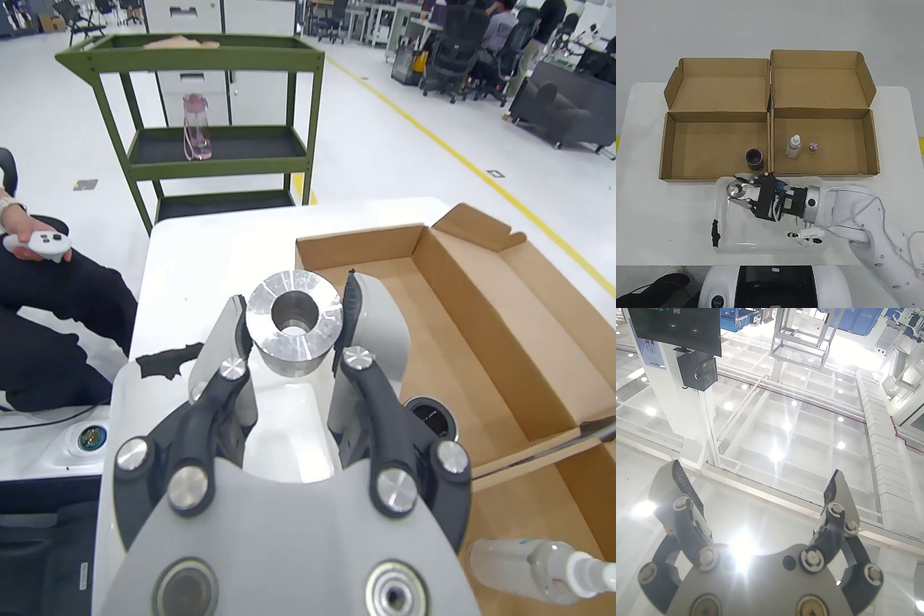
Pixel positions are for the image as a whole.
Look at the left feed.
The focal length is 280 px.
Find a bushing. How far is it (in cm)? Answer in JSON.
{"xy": [294, 344], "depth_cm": 10.5}
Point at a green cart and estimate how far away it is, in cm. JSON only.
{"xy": [253, 165], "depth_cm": 97.9}
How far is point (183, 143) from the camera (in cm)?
108.4
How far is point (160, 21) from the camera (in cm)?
113.5
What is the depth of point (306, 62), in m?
0.766
